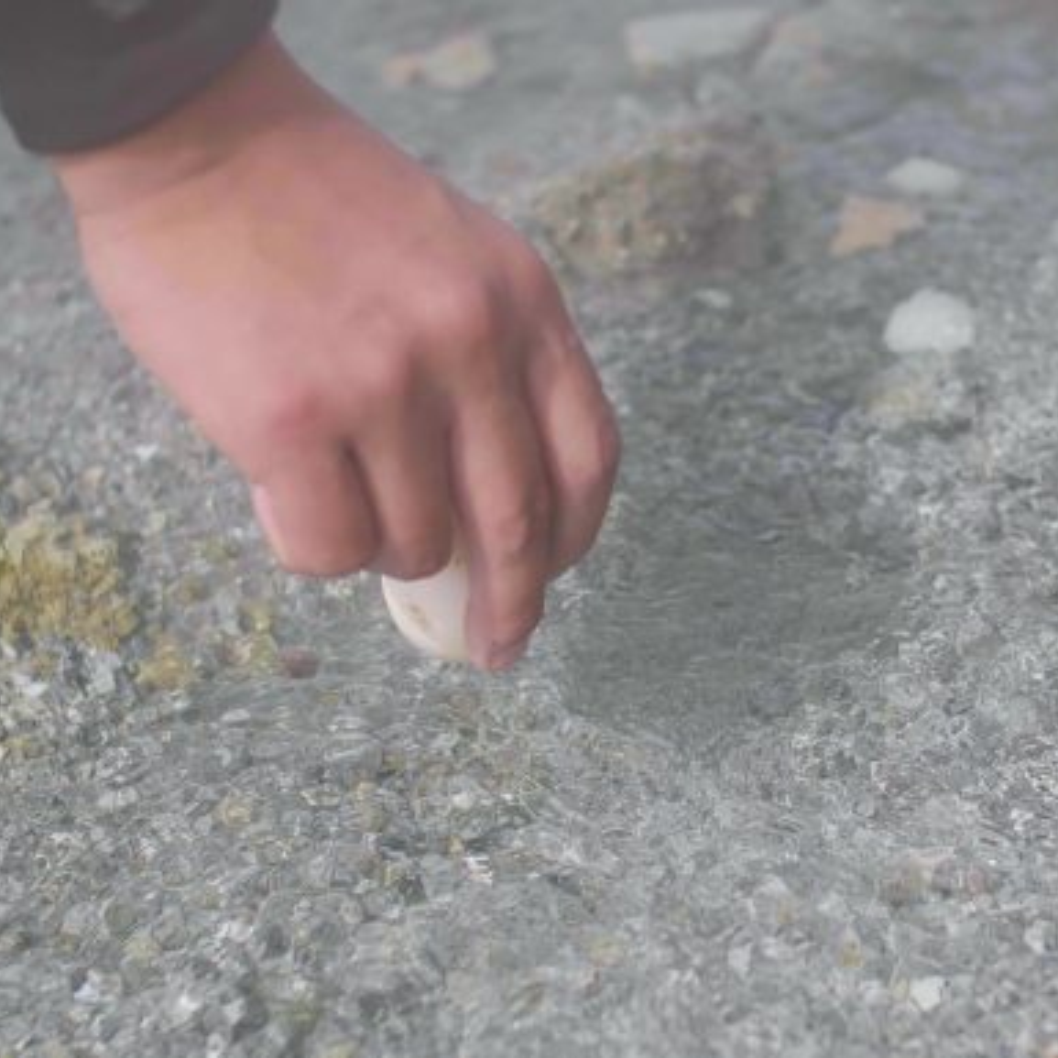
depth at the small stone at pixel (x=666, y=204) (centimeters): 96.0
